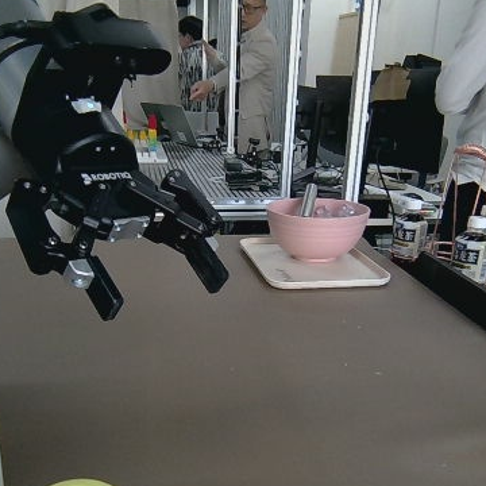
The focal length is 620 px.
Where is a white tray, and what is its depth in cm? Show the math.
Position in the image: (354, 270)
Endpoints: (252, 260), (390, 277)
Apparent size = sqrt((390 - 252)^2 + (277 - 260)^2) = 139 px
True size ≈ 25.9 cm
Depth = focal length * true size / apparent size = 620 * 25.9 / 139 = 115.5 cm
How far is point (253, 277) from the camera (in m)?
1.103
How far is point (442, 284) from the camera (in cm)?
103.0
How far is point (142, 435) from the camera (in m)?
0.617
